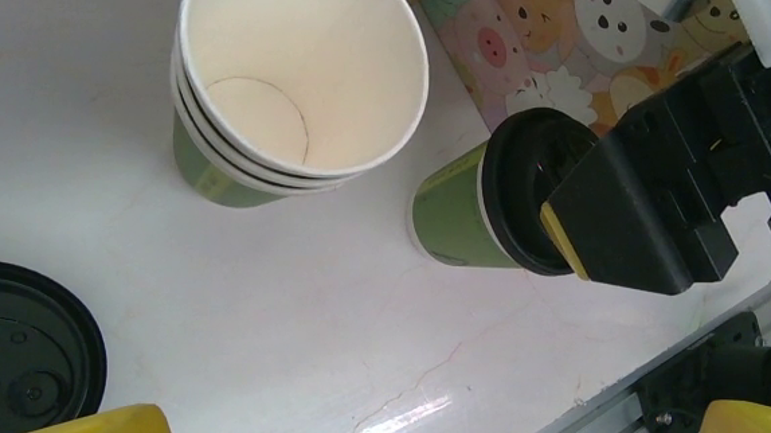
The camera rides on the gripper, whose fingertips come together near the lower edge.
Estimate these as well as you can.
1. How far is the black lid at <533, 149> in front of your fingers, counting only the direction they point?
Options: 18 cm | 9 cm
18 cm
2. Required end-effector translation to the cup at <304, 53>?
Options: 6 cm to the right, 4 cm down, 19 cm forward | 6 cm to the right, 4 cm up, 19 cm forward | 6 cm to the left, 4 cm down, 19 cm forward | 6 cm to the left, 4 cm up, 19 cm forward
6 cm to the left, 4 cm up, 19 cm forward
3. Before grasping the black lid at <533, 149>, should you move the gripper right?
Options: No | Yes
Yes
